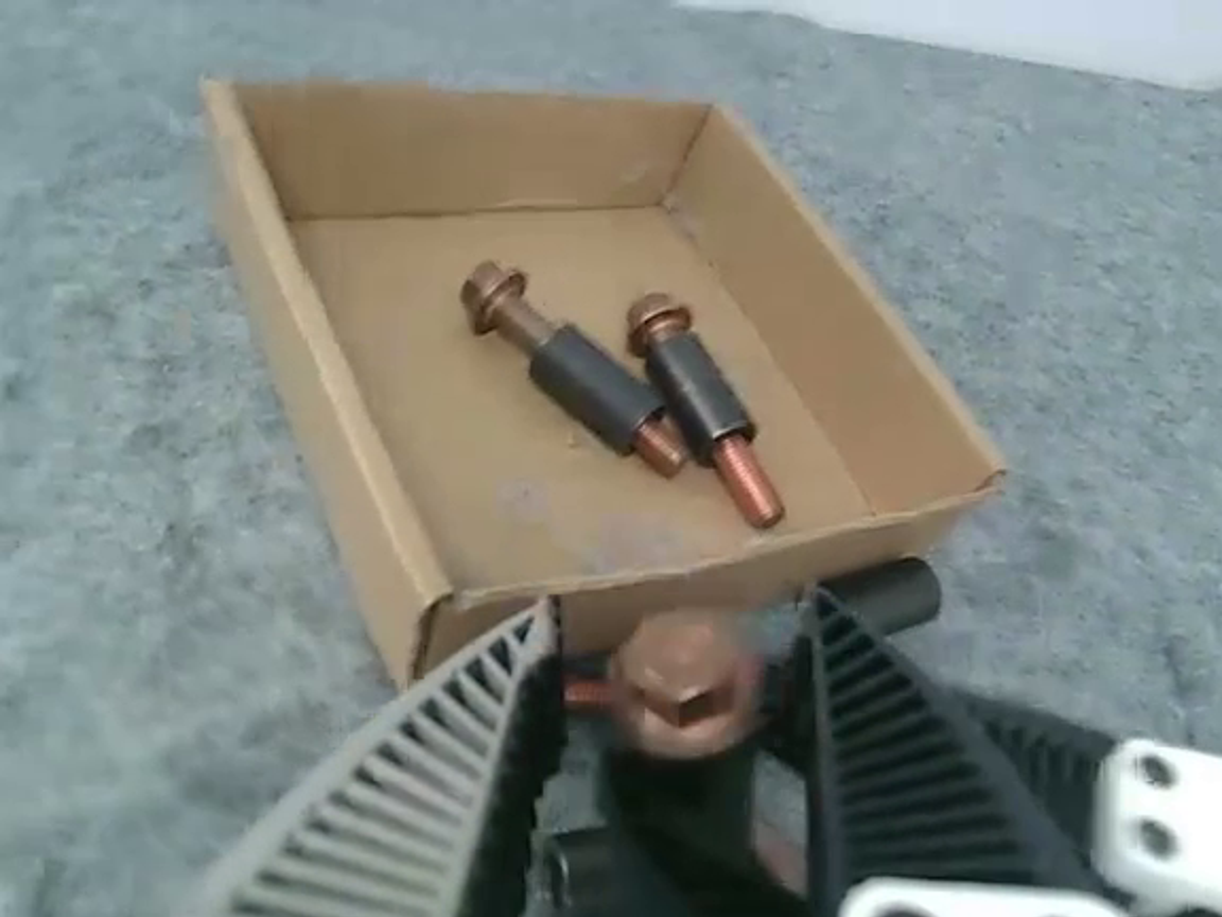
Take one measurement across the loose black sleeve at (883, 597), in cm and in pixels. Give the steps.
True size: about 1.6 cm
Edges: (874, 567), (895, 631)
Apparent size = sqrt((895 - 874)^2 + (631 - 567)^2) = 67 px
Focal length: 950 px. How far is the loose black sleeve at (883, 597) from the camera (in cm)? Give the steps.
Depth = focal length * true size / apparent size = 950 * 1.6 / 67 = 22.7 cm
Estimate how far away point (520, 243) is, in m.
0.28
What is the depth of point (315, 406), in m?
0.19
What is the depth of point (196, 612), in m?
0.17
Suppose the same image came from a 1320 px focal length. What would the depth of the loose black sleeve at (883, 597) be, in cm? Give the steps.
Depth = focal length * true size / apparent size = 1320 * 1.6 / 67 = 31.5 cm
